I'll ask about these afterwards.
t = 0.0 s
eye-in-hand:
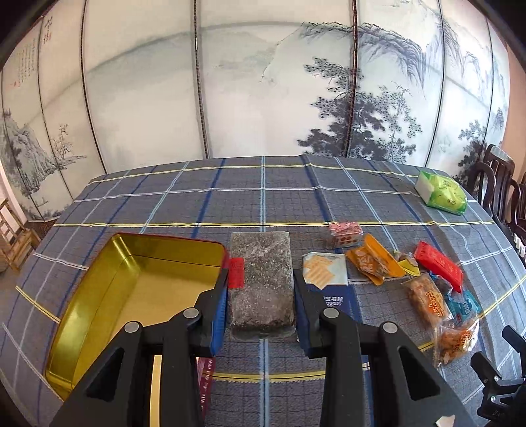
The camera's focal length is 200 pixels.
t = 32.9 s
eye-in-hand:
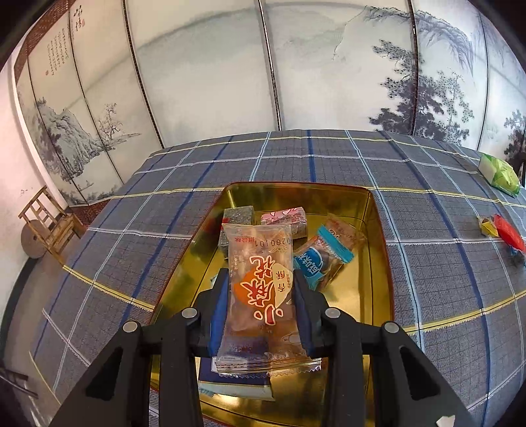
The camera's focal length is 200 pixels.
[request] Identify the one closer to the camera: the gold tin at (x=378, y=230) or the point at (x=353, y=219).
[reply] gold tin at (x=378, y=230)
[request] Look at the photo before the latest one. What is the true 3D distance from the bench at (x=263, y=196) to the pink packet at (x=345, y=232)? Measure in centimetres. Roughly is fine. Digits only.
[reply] 17
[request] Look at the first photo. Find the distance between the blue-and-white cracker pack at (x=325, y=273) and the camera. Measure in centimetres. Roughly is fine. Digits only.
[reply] 23
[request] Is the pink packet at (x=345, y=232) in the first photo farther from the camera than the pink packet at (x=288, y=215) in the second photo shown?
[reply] yep
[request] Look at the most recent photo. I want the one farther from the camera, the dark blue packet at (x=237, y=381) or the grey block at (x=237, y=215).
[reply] grey block
